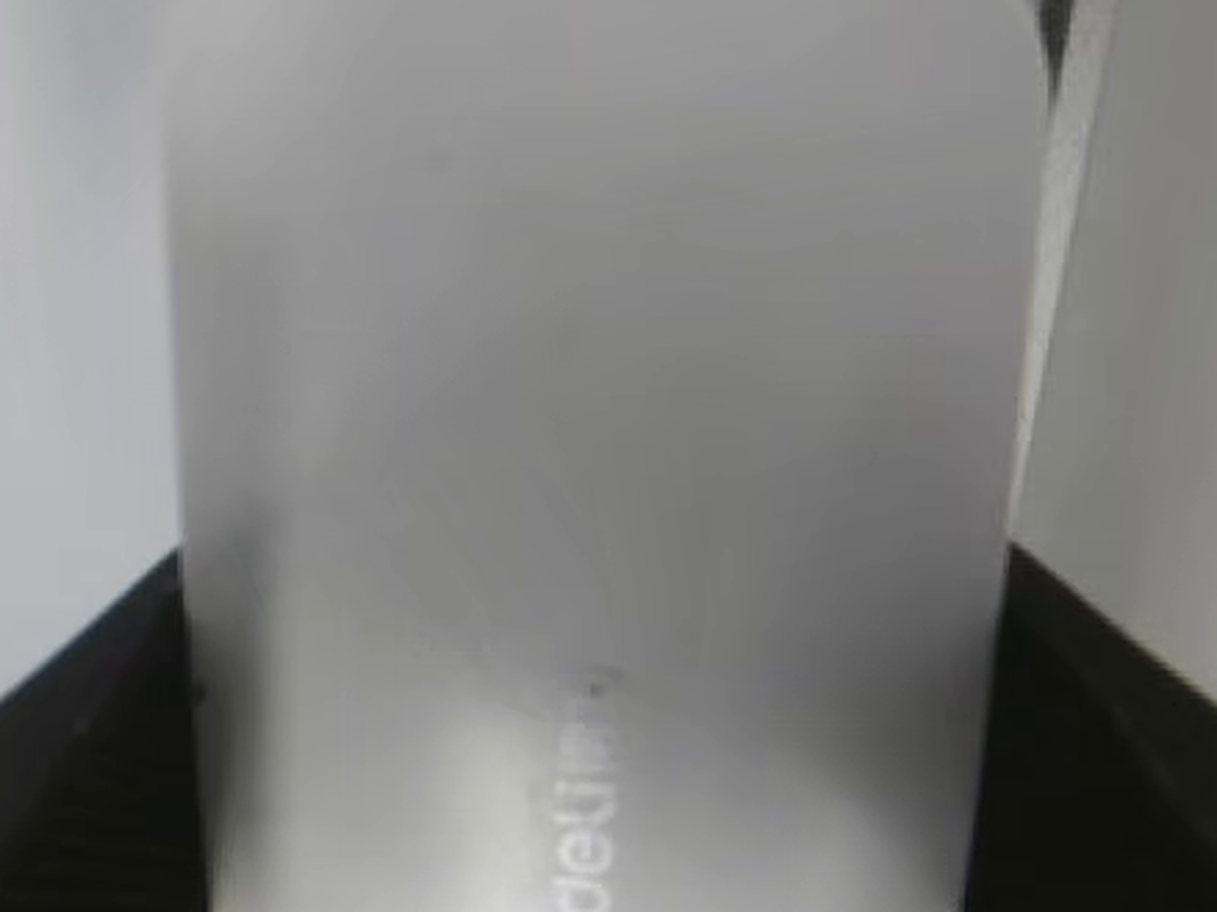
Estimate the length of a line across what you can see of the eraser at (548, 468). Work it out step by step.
Real size ~ 5.8 cm
Edges: (184, 468), (1007, 468)
Size in pixels = 1007 - 184 = 823 px
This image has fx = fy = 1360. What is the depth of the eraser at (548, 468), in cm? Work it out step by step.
Distance from the camera = focal length * real size / size in pixels = 1360 * 5.8 / 823 = 9.6 cm
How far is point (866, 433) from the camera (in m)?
0.094
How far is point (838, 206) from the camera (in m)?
0.091
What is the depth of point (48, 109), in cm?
16.2
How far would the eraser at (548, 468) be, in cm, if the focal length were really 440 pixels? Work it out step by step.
Distance from the camera = focal length * real size / size in pixels = 440 * 5.8 / 823 = 3.1 cm
